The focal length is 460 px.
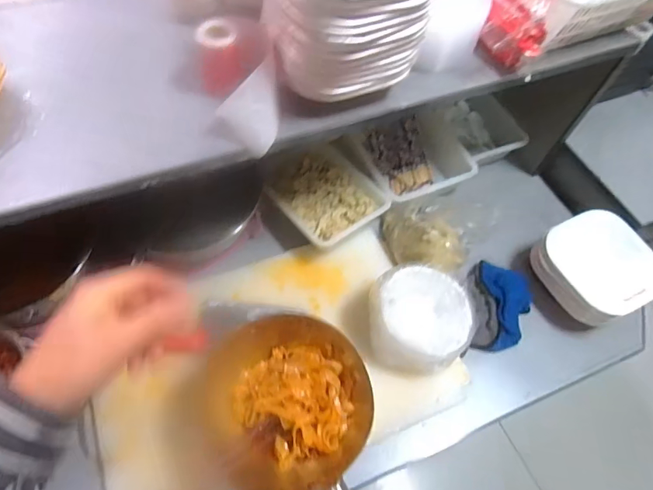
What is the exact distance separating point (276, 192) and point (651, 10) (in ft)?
2.113

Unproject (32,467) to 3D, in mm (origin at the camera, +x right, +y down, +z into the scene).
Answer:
(-191, 144, 291)

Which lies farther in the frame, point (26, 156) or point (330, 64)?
point (26, 156)

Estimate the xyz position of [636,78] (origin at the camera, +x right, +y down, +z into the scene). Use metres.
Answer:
(0.656, -0.356, 0.997)

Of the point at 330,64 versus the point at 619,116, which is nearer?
the point at 330,64

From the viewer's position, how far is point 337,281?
0.821 metres

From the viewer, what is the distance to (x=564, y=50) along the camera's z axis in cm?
71.7

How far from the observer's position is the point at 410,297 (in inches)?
28.80

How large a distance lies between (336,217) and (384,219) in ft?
0.383

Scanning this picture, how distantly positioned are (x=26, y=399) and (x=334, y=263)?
57.8cm

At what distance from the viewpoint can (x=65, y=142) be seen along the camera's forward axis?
2.419 ft

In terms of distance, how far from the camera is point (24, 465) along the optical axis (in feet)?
0.935

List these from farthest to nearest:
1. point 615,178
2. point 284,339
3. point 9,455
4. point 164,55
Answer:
point 615,178 > point 164,55 > point 284,339 > point 9,455

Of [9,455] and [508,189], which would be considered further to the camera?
[508,189]

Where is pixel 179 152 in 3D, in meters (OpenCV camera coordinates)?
(-0.277, -0.174, 0.832)

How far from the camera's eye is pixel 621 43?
71.0 centimetres

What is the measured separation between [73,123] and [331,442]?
64.1cm

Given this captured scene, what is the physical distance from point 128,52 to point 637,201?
3.156ft

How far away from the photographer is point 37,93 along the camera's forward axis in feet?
2.196

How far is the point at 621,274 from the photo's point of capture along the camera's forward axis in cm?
79.3

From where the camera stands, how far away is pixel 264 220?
0.832 meters

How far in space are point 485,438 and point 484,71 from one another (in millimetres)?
1236

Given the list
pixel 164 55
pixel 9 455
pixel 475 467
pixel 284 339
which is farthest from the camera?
pixel 475 467
